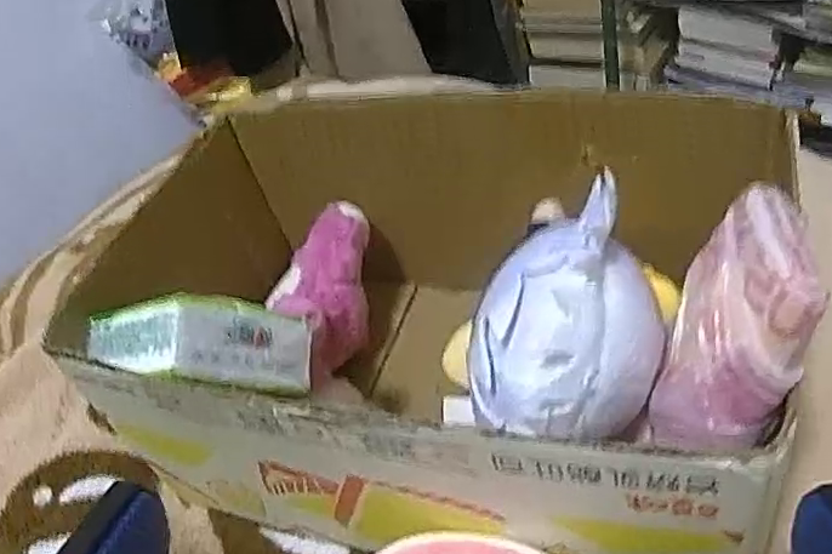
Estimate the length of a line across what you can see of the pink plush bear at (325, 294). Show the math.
True size ≈ 4.1 cm
Opposite edges: (269, 294), (365, 294)
Apparent size = 365 − 269 = 96 px
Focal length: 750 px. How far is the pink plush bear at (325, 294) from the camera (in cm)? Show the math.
Distance from the camera = focal length × true size ÷ apparent size = 750 × 4.1 ÷ 96 = 32.0 cm
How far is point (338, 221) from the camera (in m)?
0.322
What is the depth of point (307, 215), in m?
0.353
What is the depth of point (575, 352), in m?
0.169
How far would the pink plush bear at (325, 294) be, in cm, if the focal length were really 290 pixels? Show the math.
Distance from the camera = focal length × true size ÷ apparent size = 290 × 4.1 ÷ 96 = 12.4 cm
